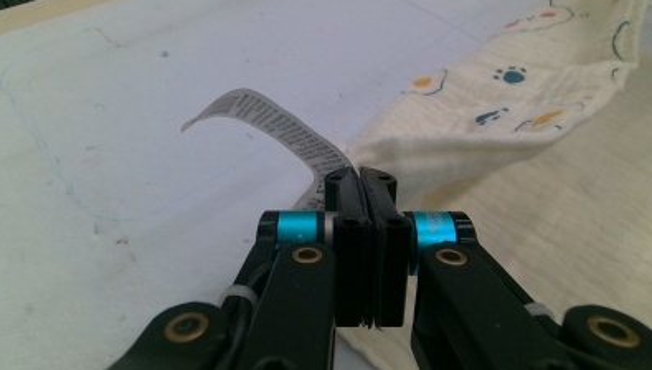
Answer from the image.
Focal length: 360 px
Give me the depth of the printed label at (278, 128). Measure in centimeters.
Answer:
13.6
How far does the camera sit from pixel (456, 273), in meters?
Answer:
0.069
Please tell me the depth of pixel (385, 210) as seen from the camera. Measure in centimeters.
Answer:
8.8
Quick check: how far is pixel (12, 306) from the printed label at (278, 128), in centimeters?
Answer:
13.2
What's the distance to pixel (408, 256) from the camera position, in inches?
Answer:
3.2
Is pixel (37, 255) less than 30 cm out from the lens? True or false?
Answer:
True.
